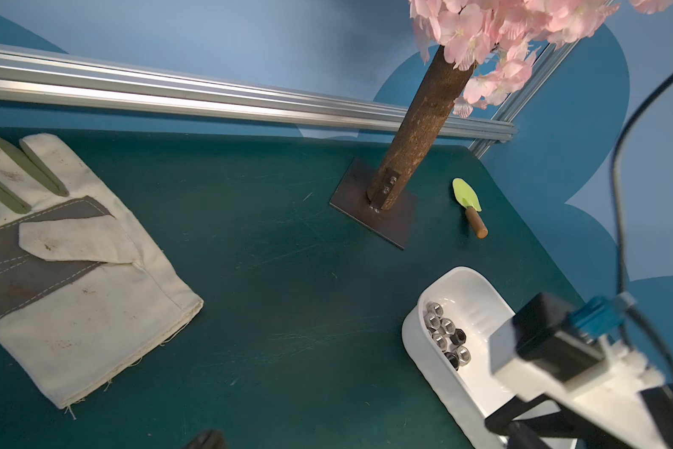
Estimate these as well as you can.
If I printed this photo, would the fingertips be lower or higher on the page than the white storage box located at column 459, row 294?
Lower.

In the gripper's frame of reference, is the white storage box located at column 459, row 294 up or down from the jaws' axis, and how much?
14.7 centimetres down.

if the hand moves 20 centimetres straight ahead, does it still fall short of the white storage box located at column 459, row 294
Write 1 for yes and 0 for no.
1

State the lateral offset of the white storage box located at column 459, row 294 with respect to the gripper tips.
14.4 centimetres to the right.

